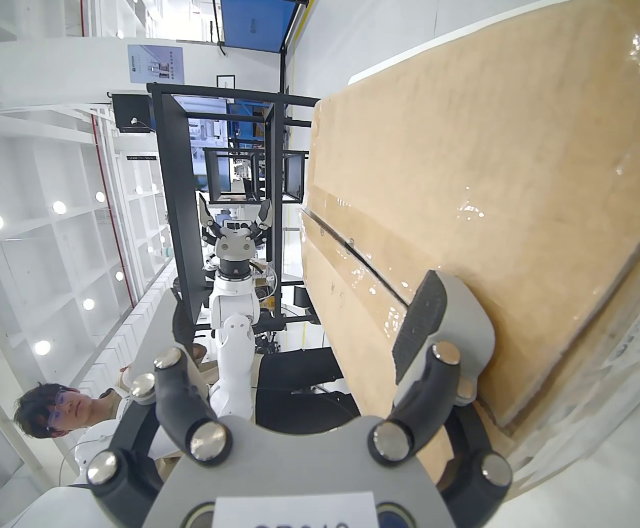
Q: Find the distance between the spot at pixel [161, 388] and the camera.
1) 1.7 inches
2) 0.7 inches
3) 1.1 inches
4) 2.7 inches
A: 4) 2.7 inches
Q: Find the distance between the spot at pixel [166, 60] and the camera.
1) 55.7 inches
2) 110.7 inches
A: 2) 110.7 inches
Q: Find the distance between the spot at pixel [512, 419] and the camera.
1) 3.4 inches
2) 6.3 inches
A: 1) 3.4 inches
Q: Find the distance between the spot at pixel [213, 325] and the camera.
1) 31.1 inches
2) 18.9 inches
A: 2) 18.9 inches
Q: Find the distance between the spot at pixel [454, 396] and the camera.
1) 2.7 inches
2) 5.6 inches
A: 1) 2.7 inches
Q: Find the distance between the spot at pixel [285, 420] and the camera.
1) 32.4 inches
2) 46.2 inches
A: 1) 32.4 inches
